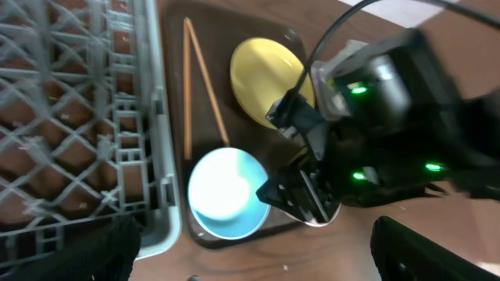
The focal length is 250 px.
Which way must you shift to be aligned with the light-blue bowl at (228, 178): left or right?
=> Left.
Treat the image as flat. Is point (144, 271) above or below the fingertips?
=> Below.
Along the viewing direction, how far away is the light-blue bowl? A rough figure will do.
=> 38 cm.
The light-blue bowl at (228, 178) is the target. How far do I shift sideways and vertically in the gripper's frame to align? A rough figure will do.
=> 3 cm left, then 14 cm down.
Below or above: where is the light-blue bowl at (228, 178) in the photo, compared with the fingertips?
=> Above.
